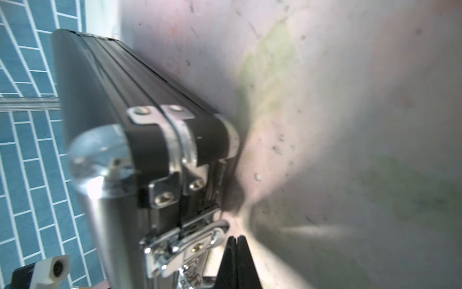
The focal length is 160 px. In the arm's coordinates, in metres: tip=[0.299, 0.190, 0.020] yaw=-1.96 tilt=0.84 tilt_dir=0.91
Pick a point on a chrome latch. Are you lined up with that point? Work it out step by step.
Chrome latch: at (190, 245)
Going straight down, the gripper lands at: (248, 233)
Offset right in the image ~ -0.006 m
Offset up in the image ~ 0.012 m, ignoring height (the point only appears below the landing spot because of the viewpoint)
Image right, in the arm's axes = (cos(yaw), sin(yaw)) = (cos(-1.96), sin(-1.96)) = (-0.379, -0.925)
Image up, in the arm's axes = (-sin(yaw), cos(yaw)) = (0.925, -0.379)
Move = offset right * image right + offset up * image up = -0.006 * (-0.379, -0.925) + 0.012 * (0.925, -0.379) = (0.013, 0.001) m
Goal = tip + move = (0.299, 0.190) + (0.013, 0.001) = (0.312, 0.191) m
Length of the move = sqrt(0.013**2 + 0.001**2) = 0.013 m
Lined up (within 0.02 m)? 0.013 < 0.02, so yes
